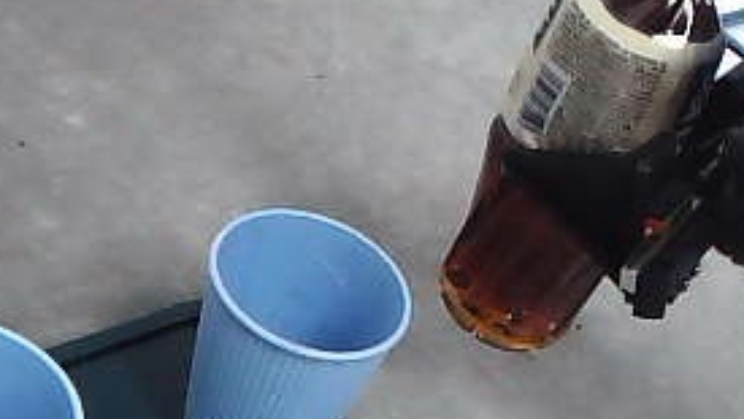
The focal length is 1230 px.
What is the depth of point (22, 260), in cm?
59.2
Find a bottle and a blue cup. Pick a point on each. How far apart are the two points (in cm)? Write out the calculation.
Bottle: at (623, 58), depth ≈ 48.3 cm
Blue cup: at (304, 309), depth ≈ 53.4 cm
Difference across the image ≈ 16.3 cm
Depth difference = 53.4 − 48.3 = 5.1 cm
Distance = √(difference across the image² + depth difference²) = √(16.3² + 5.1²) = 17.1 cm
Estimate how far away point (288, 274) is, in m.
0.525
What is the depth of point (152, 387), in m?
0.563
